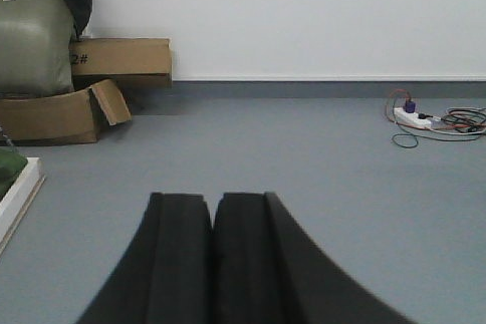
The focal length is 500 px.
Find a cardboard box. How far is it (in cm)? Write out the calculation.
Position in the image: (136, 62)
Edge pixels: (120, 38), (120, 87)
Apparent size = 87 - 38 = 49 px
True size ~ 24.4 cm
Distance = focal length * true size / apparent size = 500 * 24.4 / 49 = 249.0 cm
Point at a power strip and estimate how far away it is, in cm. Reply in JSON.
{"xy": [408, 118], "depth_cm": 241.2}
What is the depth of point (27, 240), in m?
1.573
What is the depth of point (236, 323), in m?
0.089
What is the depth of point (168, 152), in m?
2.127
